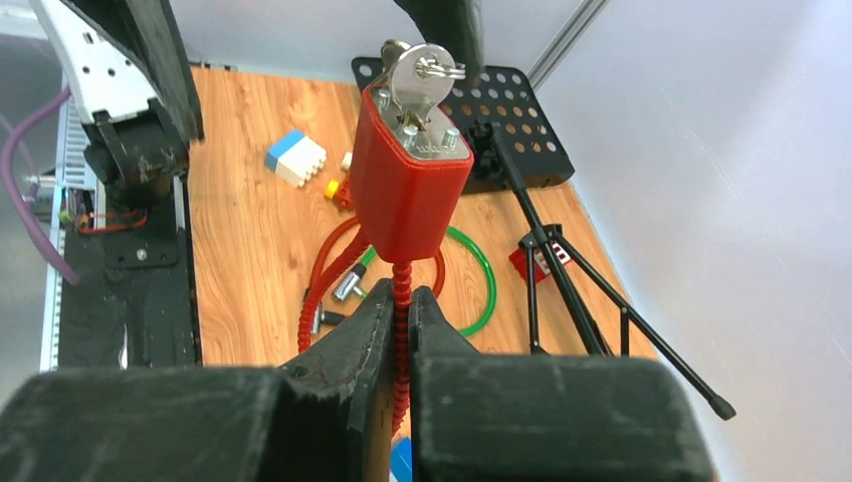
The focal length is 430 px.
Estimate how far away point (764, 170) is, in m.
0.619
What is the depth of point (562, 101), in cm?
93.3
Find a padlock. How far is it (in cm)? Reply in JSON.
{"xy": [412, 155], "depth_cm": 8.7}
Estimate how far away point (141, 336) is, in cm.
44.9
